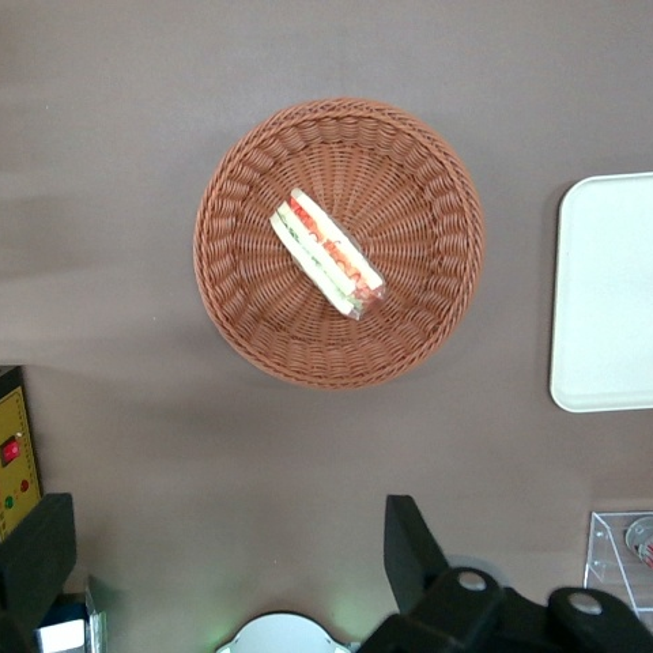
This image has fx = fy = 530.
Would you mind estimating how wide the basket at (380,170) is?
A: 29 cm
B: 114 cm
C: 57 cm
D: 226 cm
A
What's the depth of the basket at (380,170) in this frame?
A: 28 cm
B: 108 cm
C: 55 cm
C
